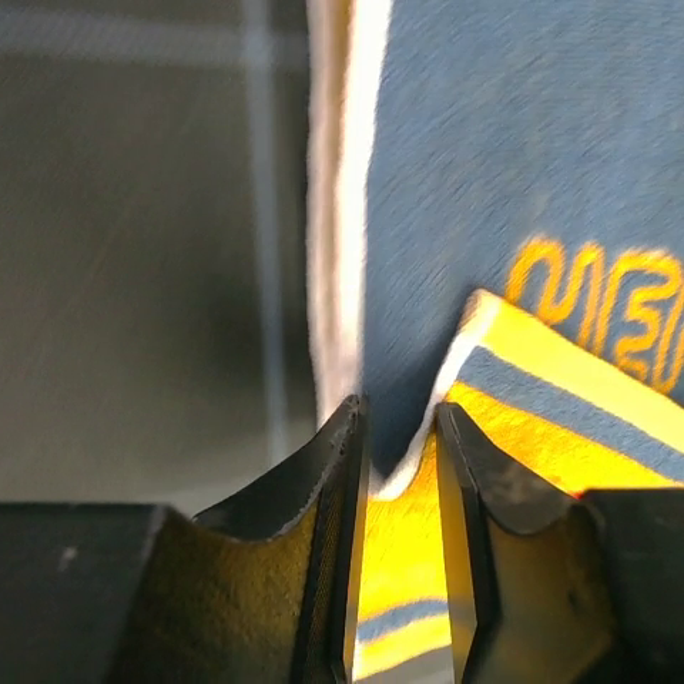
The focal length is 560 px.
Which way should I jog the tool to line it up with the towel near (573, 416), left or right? right
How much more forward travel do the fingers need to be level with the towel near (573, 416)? 16 millimetres
